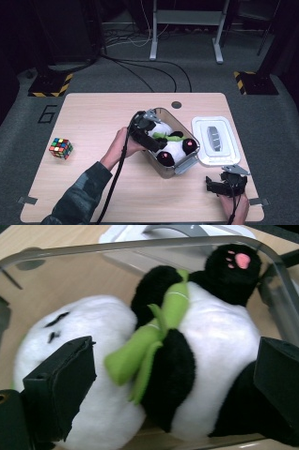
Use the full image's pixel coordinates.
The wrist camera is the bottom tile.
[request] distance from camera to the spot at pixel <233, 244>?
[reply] 16.6 cm
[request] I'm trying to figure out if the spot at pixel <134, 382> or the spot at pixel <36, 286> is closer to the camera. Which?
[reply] the spot at pixel <134, 382>
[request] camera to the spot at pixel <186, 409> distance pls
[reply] 14.2 cm
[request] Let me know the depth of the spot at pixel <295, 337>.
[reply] 14.9 cm
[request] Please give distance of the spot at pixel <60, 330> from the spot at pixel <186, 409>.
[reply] 10.7 cm
